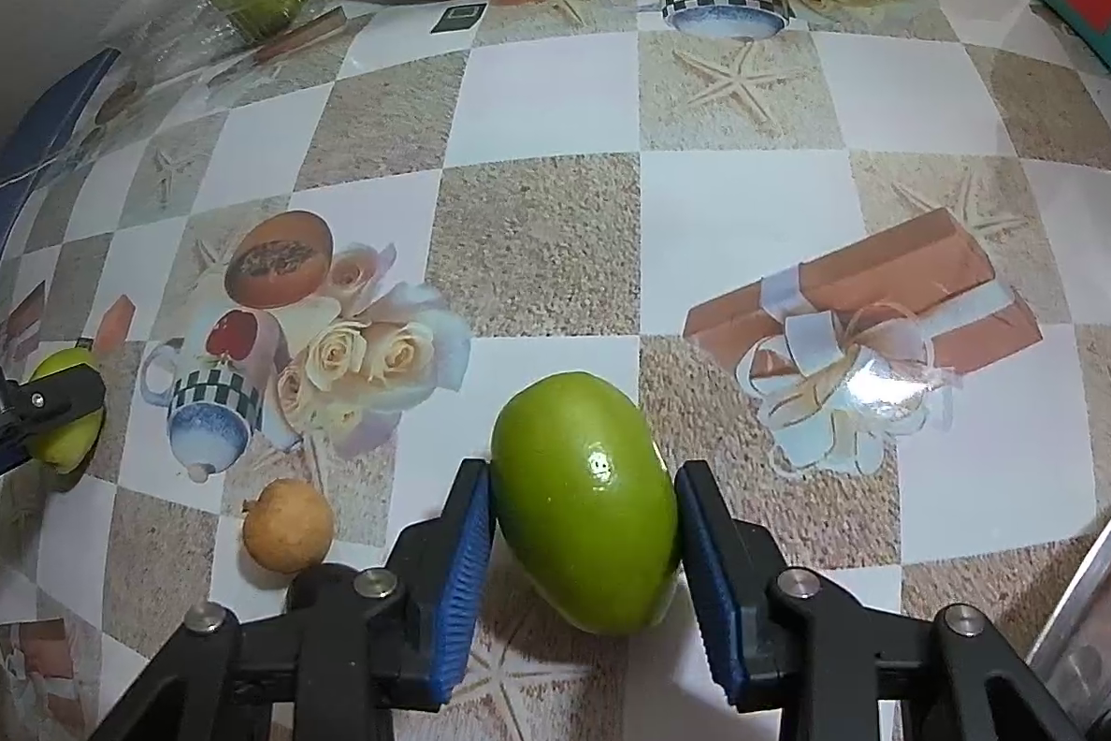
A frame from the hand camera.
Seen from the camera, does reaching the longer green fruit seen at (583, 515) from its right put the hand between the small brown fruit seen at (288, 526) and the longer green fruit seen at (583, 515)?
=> no
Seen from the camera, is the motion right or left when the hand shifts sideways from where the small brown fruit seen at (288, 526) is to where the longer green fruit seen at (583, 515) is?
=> right
